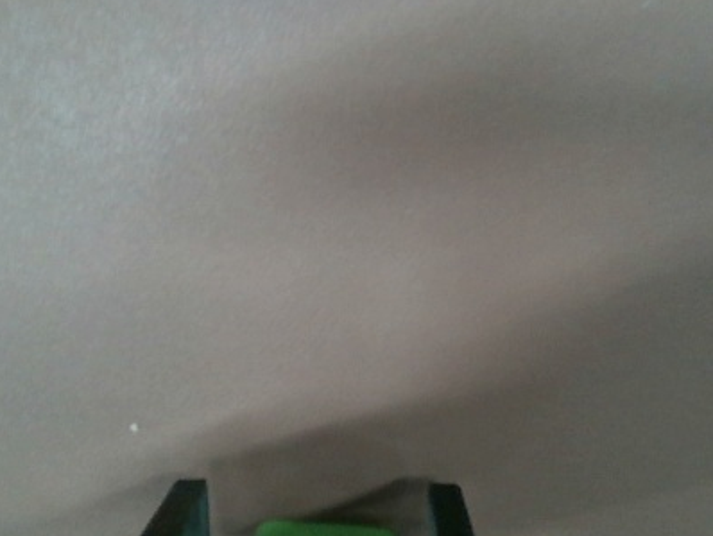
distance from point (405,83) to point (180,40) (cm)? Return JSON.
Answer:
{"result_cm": 4.7}
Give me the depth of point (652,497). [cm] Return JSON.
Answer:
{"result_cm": 16.0}
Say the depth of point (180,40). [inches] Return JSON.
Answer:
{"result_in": 5.5}
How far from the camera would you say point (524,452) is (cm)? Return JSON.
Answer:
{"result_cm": 15.8}
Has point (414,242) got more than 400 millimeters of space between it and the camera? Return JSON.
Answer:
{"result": false}
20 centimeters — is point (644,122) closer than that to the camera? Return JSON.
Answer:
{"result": true}
